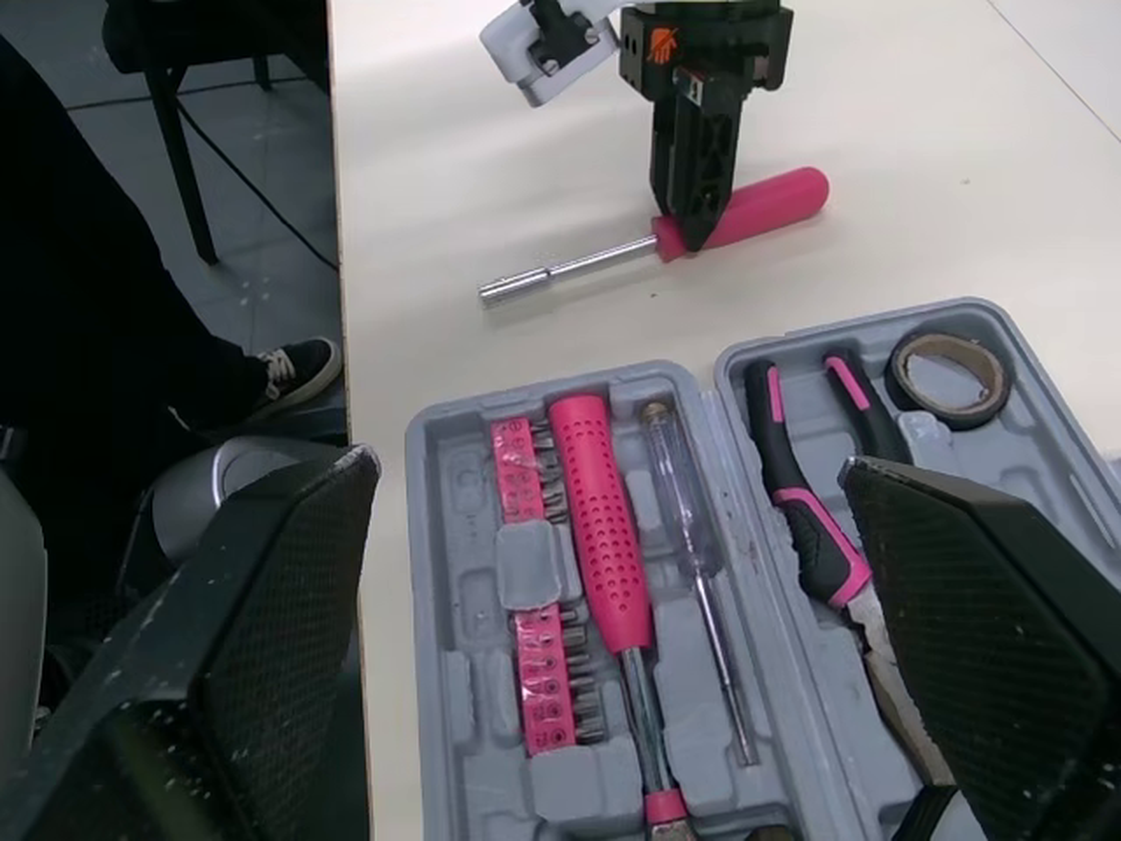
Question: Is the breadth of the pink dimpled handle at pixel [613, 573] smaller than 50 mm?
Answer: Yep.

Question: How far is the pliers from me, looking through this camera? Answer in mm.
Answer: Around 225 mm.

Question: For the log: distance between the pink dimpled handle at pixel [613, 573] and the screwdriver at pixel [675, 468]? Answer in mm.
Answer: Around 47 mm.

Question: camera to the screwdriver at pixel [675, 468] distance pls
Answer in mm.
Answer: Around 256 mm.

Question: Please estimate the real-world length of the pink dimpled handle at pixel [613, 573], taking its longest visible dimension. Answer in mm.
Answer: Around 96 mm.

